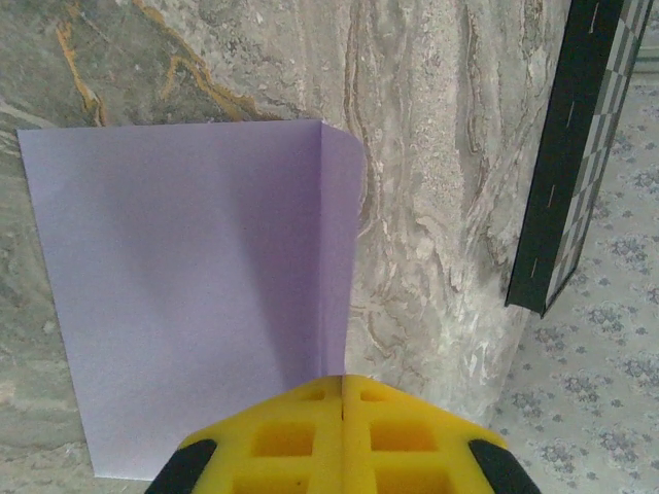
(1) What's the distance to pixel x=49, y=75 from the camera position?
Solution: 0.085 m.
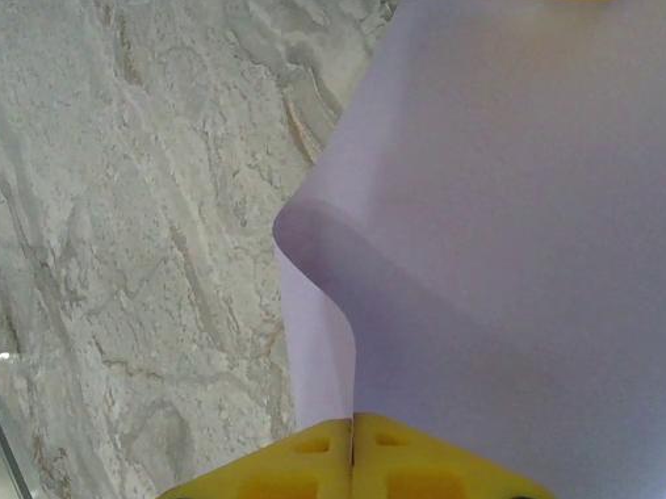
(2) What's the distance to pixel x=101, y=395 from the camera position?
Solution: 0.190 m.
